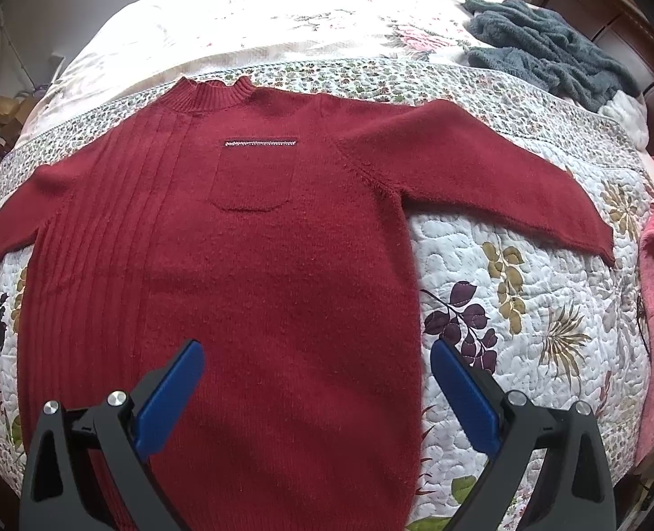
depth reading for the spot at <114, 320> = 0.201 m
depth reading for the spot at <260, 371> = 0.204 m
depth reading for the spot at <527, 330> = 0.218 m
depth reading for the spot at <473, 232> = 0.246 m
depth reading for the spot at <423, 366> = 0.211 m
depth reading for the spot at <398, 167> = 0.271 m
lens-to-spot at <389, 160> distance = 0.275 m
